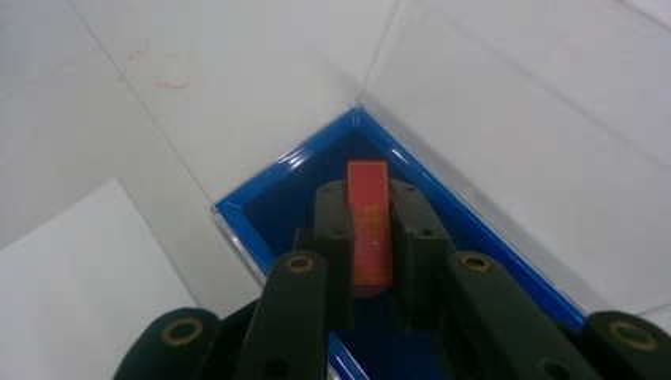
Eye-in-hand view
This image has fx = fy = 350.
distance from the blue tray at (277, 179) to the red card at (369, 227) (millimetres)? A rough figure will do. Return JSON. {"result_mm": 74}
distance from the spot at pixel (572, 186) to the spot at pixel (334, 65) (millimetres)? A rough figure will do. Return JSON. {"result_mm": 140}
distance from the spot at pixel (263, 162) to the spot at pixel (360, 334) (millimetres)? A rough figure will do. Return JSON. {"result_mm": 96}
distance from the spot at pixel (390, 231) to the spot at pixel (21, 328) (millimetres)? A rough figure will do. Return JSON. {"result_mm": 165}
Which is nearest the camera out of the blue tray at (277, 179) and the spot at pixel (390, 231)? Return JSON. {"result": "spot at pixel (390, 231)"}
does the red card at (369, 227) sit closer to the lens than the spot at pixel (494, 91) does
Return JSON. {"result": true}
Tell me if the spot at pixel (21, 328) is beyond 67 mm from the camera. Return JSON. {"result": true}
